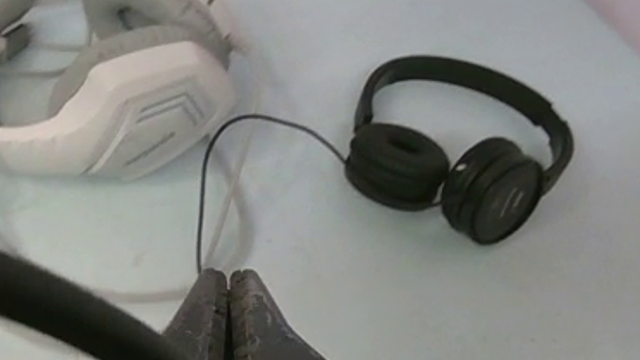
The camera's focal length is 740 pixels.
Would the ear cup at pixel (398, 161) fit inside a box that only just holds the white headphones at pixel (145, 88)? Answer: yes
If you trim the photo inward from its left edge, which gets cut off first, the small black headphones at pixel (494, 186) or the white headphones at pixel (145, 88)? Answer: the white headphones
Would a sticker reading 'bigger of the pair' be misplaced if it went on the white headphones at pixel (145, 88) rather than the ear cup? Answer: no
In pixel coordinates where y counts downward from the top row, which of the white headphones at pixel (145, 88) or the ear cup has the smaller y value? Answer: the white headphones
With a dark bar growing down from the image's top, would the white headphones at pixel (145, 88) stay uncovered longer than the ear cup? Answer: no
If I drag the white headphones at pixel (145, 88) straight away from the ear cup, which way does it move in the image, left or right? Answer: left
